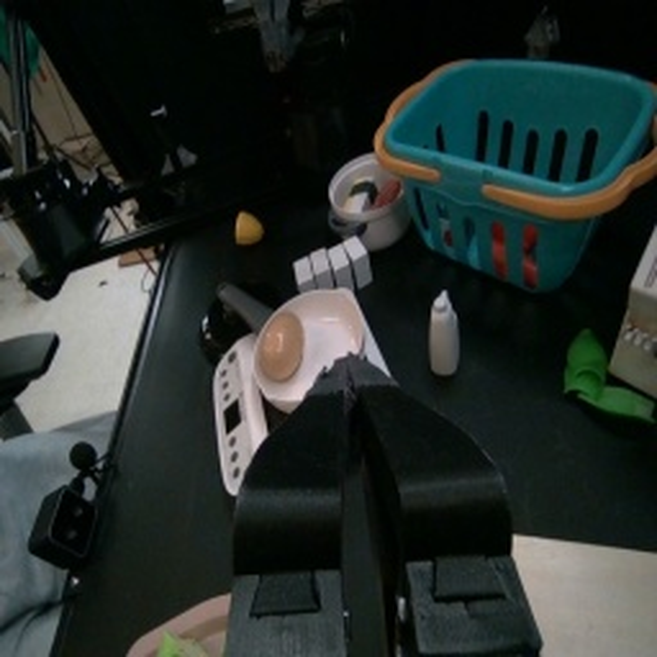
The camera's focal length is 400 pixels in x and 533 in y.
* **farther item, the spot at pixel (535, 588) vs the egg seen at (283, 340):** the egg seen at (283, 340)
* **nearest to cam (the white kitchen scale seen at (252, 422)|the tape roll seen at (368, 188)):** the white kitchen scale
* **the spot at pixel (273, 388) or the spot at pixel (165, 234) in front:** the spot at pixel (273, 388)
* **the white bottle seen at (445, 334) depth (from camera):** 379 millimetres
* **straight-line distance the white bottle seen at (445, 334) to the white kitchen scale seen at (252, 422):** 194 millimetres
